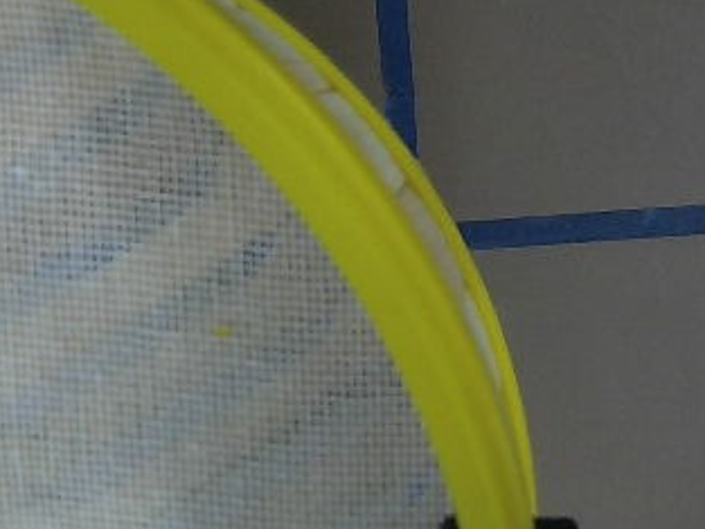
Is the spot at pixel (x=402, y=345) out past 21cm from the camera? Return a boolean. False
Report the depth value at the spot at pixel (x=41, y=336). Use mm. It's roughly 164mm from the lens.
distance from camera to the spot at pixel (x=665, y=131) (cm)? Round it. 33cm.
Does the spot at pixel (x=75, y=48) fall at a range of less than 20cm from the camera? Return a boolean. True
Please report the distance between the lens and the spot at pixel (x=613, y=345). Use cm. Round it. Estimated at 35cm.
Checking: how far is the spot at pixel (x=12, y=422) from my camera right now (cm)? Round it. The depth is 17cm.
